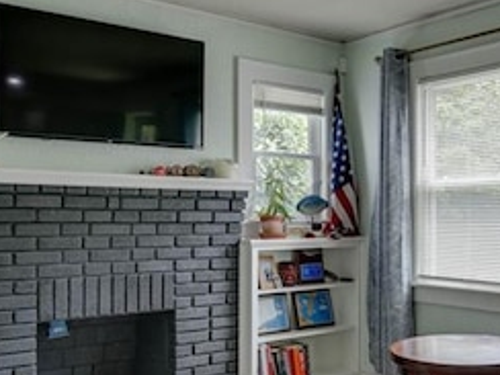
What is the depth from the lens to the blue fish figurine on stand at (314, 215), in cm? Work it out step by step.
Edges: (313, 193), (313, 235)
True size across the view ≈ 29.0 cm
Size in pixels = 235 − 193 = 42 px
Focal length ≈ 690 px
Distance from the camera = focal length × true size / size in pixels = 690 × 29.0 / 42 = 476.4 cm
